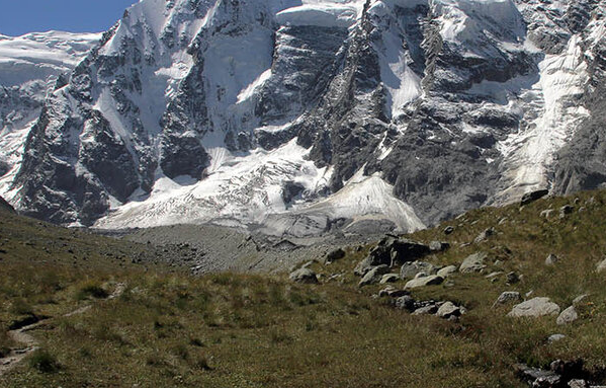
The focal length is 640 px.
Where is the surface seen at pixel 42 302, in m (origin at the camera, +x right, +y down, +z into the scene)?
(-11.01, 4.72, 30.15)

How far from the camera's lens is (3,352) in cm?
2088

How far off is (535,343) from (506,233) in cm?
1972

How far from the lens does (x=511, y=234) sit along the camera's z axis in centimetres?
4004

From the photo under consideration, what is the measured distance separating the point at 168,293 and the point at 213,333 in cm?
662

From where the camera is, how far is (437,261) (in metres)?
41.9

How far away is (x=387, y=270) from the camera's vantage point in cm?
4270

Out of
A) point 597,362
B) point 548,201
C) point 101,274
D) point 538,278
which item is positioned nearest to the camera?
point 597,362

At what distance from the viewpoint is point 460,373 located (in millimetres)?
19033

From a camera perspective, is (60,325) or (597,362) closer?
(597,362)

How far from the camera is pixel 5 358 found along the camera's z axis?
20405mm

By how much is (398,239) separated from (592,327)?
25.3 m

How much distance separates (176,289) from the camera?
3228cm

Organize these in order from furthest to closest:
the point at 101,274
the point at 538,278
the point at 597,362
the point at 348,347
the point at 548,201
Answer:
the point at 548,201
the point at 101,274
the point at 538,278
the point at 348,347
the point at 597,362

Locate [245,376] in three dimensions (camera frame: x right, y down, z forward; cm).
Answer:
(-163, 548, 1975)

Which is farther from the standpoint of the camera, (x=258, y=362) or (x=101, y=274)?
(x=101, y=274)

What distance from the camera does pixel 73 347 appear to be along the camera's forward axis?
21.3 meters

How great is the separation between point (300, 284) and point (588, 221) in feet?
56.7

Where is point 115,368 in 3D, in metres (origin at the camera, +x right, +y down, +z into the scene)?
(-5.29, 5.08, 19.82)

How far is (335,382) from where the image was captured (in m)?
18.7

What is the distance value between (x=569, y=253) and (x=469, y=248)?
10.8 m

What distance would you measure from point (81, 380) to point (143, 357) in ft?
9.88

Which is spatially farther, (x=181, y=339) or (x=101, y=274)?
(x=101, y=274)
